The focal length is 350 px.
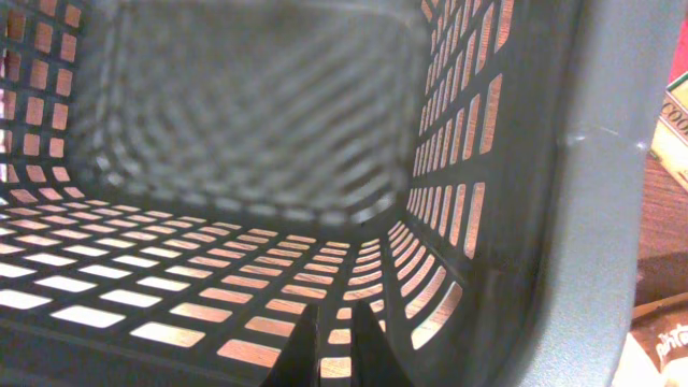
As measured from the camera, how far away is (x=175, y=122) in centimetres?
36.0

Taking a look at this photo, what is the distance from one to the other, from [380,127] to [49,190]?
0.333 metres

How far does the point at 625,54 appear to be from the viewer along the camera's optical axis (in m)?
0.073

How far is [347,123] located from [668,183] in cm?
29.7

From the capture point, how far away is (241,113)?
34.9cm

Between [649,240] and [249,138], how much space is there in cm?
38.7

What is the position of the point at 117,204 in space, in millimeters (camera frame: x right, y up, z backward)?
(-231, -13, -359)

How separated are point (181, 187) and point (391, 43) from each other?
0.253 meters

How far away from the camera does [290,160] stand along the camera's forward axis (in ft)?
1.119

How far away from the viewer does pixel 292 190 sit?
34.1 centimetres

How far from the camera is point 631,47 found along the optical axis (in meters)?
0.073

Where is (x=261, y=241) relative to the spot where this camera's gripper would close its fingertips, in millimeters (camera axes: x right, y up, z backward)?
(-68, -7, -205)

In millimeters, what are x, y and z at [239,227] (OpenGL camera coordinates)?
(-99, -34, -341)

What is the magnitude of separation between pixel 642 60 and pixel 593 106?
0.012 metres

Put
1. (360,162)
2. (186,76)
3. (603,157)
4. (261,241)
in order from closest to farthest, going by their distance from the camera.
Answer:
(603,157) → (261,241) → (360,162) → (186,76)

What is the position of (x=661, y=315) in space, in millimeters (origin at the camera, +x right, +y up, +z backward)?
(272, -104, -294)

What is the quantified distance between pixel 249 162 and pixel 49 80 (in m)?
0.216

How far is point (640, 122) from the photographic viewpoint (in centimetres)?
7.3

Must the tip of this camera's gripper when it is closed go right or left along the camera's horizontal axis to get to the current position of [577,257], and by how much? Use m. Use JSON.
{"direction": "right", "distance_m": 0.052}

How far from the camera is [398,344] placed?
132mm

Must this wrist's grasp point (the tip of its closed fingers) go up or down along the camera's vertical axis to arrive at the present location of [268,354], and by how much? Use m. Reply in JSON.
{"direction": "down", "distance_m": 0.027}

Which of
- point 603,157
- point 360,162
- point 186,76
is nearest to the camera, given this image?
point 603,157

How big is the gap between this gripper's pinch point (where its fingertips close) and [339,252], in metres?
0.206

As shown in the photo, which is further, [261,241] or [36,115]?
[36,115]

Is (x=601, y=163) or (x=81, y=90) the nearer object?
(x=601, y=163)

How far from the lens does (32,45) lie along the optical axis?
0.325 m

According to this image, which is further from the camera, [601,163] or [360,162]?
[360,162]
